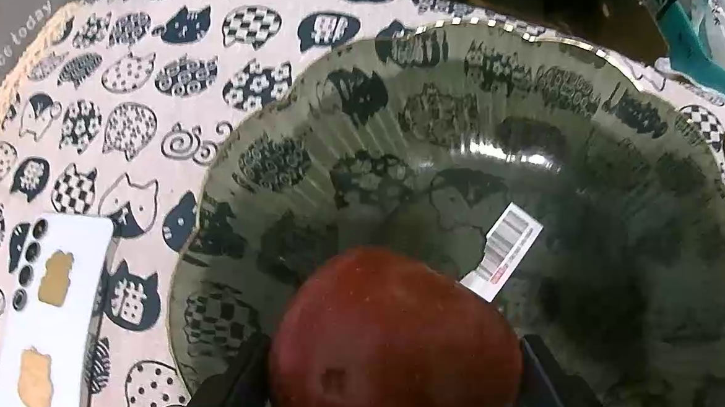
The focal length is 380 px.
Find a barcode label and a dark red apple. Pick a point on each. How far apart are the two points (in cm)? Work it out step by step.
Barcode label: pixel (513, 234), depth: about 17.5 cm
Dark red apple: pixel (393, 367), depth: about 8.1 cm
Offset in the image plane: about 6.5 cm
Depth offset = 17.5 - 8.1 = 9.4 cm
Straight-line distance = sqrt(offset in the image plane^2 + depth offset^2) = sqrt(6.5^2 + 9.4^2) = 11.4 cm
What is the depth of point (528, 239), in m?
0.175
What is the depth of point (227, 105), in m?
0.191
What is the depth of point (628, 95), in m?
0.155
